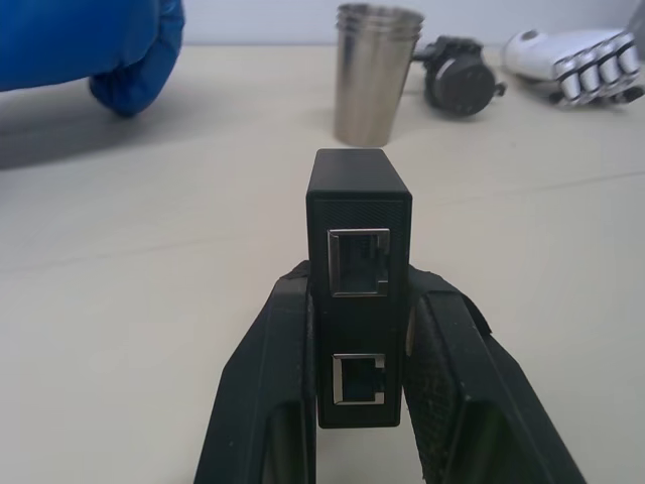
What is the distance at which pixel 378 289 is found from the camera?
0.078m

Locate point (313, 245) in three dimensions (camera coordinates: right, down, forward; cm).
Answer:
(-0.2, 0.0, 7.7)

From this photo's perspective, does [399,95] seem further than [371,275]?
Yes

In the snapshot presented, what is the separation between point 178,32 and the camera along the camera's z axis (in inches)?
11.55

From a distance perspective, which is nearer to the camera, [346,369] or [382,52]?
[346,369]

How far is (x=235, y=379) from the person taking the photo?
6.2 cm

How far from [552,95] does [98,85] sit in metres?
0.478

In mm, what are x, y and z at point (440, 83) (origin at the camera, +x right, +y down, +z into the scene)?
(107, -146, 359)

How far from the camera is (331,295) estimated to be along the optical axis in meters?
0.079

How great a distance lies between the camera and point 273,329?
67mm

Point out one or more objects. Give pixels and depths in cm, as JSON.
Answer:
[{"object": "small black box", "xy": [359, 266], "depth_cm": 7.7}]

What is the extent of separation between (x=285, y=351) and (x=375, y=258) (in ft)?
0.083

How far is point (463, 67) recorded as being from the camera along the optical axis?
354 mm

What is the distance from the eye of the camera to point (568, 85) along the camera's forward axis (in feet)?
1.372

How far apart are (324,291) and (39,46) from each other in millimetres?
241

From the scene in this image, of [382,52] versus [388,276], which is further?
[382,52]

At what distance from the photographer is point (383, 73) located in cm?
28.6

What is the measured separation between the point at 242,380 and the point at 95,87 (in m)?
0.327
